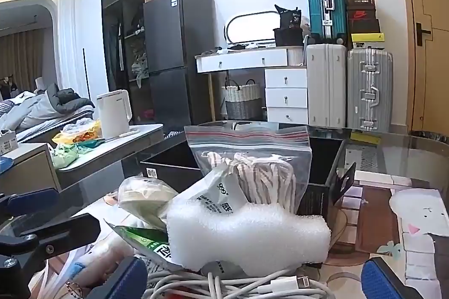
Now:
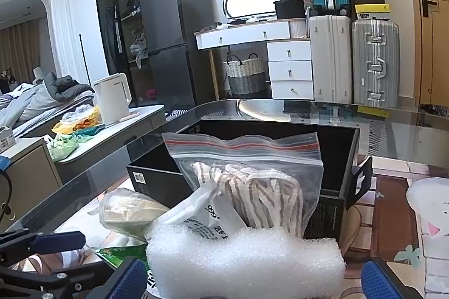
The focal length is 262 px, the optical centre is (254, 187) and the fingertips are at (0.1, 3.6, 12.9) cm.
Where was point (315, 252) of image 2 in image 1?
[305, 224]
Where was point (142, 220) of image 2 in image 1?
[159, 200]
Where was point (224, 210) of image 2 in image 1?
[232, 188]
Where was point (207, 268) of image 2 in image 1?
[216, 234]
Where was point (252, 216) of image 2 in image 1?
[254, 195]
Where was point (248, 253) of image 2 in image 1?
[250, 223]
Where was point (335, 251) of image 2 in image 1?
[322, 224]
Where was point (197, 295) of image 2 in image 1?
[206, 259]
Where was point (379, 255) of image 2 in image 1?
[362, 248]
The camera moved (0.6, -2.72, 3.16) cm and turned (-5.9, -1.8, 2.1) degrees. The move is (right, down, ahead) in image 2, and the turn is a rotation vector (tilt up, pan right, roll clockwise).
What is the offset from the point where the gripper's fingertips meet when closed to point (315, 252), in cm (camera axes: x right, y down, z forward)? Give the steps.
Same point in image 1: (305, 224)
Lens distortion: small
With the camera's turn undone = (305, 224) rotated by (5.9, 1.8, -2.1) degrees = (314, 195)
Disparity in y = 195 - 252 = -57 px
Pixels from centre = 195 - 187 = 8 px
Depth = (focal length * move down - pixels from centre * move ahead) / disparity = (262 * (-2.72) - 8 * 3.16) / (-57) = (-712.64 - 25.28) / (-57) = -737.92 / (-57) = 12.9 cm
Right of the camera: about 3.2 cm
Down from the camera: about 3.3 cm
Offset = (right, down, depth) - fingertips = (3.2, 3.3, 12.9) - (0.1, 3.6, 12.9) = (3.1, -0.3, 0.0) cm
Between the fingers? maybe
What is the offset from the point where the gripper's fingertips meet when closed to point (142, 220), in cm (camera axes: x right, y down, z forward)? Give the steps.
Same point in image 1: (159, 200)
Lens distortion: small
With the camera's turn undone = (159, 200) rotated by (5.9, 1.8, -2.1) degrees = (168, 176)
Disparity in y = 176 - 220 = -44 px
Pixels from centre = 176 - 187 = -11 px
Depth = (focal length * move down - pixels from centre * move ahead) / disparity = (262 * (-2.72) - (-11) * 3.16) / (-44) = (-712.64 - (-34.76)) / (-44) = -677.88 / (-44) = 15.4 cm
Right of the camera: about -7.0 cm
Down from the camera: about 2.1 cm
Offset = (right, down, depth) - fingertips = (-7.0, 2.1, 15.4) - (0.1, 3.6, 12.9) = (-7.1, -1.5, 2.5) cm
Between the fingers? no
